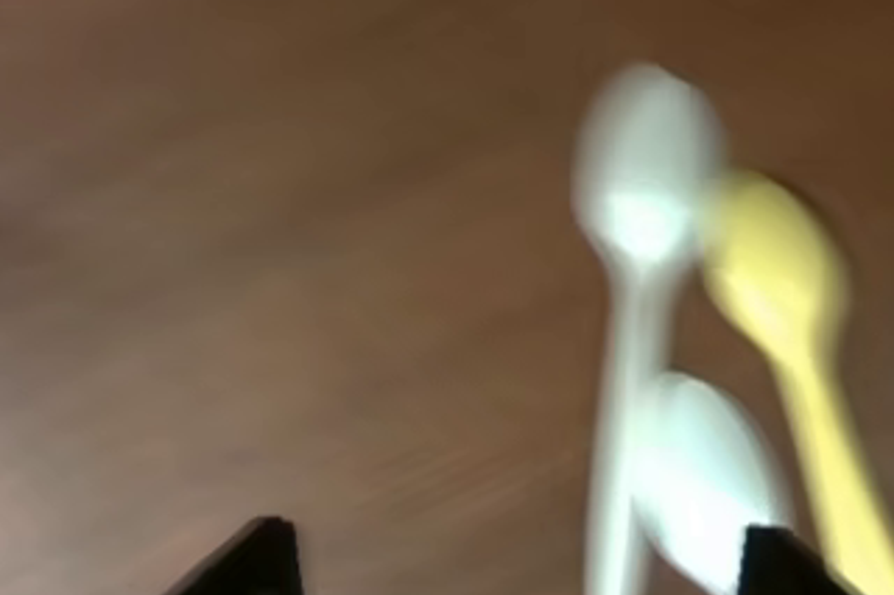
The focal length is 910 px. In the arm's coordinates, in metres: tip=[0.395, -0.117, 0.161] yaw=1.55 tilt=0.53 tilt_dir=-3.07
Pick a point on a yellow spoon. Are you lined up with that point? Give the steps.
Yellow spoon: at (778, 275)
Where the gripper would land: (552, 404)
Error right in the picture ≈ 0.067 m
Error up in the picture ≈ 0.039 m
Picture right, in the arm's axes = (cos(yaw), sin(yaw)) = (cos(1.55), sin(1.55)) = (0.021, 1.000)
Picture up, in the arm's axes = (-sin(yaw), cos(yaw)) = (-1.000, 0.021)
Move = error right * picture right + error up * picture up = 0.067 * (0.021, 1.000) + 0.039 * (-1.000, 0.021) = (-0.038, 0.068) m
New position = tip + move = (0.395, -0.117) + (-0.038, 0.068) = (0.357, -0.049) m
Distance to move = sqrt((-0.038)^2 + 0.068^2) = 0.078 m
Lined up (within 0.02 m)? 0.078 >= 0.02, so no
